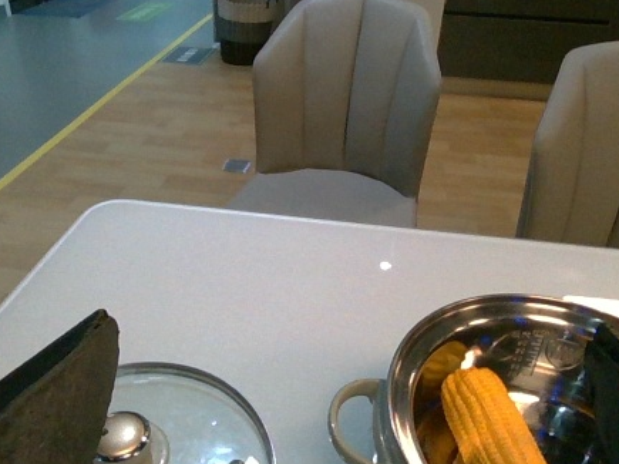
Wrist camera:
how far ahead along the gripper direction is the pot at pixel [410, 365]
=> Approx. 210 millimeters.
The pot at pixel [410, 365]: left or right of the hand?
=> Right.
Up or down, going by the wrist camera, to point the end effector at the pot at pixel [410, 365]?
=> Down.
